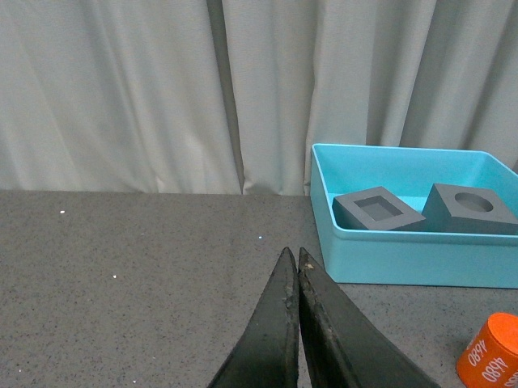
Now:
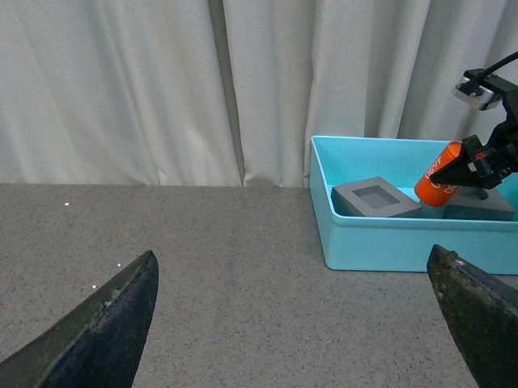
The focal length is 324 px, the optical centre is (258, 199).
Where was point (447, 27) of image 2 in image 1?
[452, 35]
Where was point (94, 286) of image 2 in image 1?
[88, 299]
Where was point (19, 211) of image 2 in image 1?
[13, 219]
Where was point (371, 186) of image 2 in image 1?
[373, 196]
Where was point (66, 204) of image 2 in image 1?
[62, 211]
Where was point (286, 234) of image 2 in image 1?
[286, 244]
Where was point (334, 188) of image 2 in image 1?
[336, 199]
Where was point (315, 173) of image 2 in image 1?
[316, 182]
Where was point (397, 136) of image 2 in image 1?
[400, 144]
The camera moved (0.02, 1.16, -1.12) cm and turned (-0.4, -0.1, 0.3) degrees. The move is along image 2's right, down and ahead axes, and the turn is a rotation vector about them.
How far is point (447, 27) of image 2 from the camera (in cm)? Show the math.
Same point in image 1: (452, 35)
Lens distortion: small
Without the rotation = (452, 35) rotated by (0.4, 0.1, -0.3) degrees = (453, 31)
Disparity in x = 453 - 447 = 6 px, too small to triangulate
Depth by eye: about 50.4 cm
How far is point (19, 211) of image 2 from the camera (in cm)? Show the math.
Same point in image 1: (13, 219)
Lens distortion: small
Without the rotation = (13, 219) rotated by (0.4, 0.1, -0.3) degrees = (14, 218)
Disparity in y = 218 - 211 = 7 px, too small to triangulate
Depth by eye: about 54.8 cm
